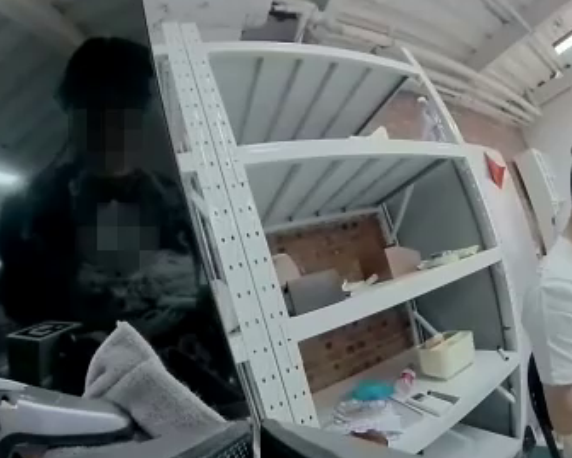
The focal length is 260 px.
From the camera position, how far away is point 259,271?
21.38 inches

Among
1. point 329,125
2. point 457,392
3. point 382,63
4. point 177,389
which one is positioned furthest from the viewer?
point 329,125

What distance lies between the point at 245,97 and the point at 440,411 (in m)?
1.306

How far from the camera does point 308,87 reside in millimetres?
1091

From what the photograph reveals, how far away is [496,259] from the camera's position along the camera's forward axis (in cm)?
87.1

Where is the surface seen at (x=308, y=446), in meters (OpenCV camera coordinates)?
(0.010, 0.071, 0.066)

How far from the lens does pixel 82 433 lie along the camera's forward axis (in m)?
0.092

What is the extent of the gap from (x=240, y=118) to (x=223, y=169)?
2.087 feet

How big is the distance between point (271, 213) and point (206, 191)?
1.955 feet

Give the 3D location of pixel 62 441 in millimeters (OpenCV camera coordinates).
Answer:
(-129, 115, 82)

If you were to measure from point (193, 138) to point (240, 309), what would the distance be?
423 mm

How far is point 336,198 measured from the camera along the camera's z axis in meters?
1.240

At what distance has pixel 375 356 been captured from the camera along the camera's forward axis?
4.253 ft

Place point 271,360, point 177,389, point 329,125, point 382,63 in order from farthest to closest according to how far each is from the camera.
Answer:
point 329,125
point 382,63
point 271,360
point 177,389

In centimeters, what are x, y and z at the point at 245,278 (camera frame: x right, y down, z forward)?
(-8.3, 10.2, 52.9)

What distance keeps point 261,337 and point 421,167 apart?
3.469 feet

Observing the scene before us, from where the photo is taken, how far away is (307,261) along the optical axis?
135.6 centimetres

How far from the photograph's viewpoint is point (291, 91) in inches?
42.51

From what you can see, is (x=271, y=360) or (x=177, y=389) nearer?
(x=177, y=389)

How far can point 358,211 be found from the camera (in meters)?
1.493

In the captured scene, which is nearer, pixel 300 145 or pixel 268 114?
pixel 300 145

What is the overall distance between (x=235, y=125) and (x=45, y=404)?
1.225 metres

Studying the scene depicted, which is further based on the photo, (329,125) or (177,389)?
(329,125)
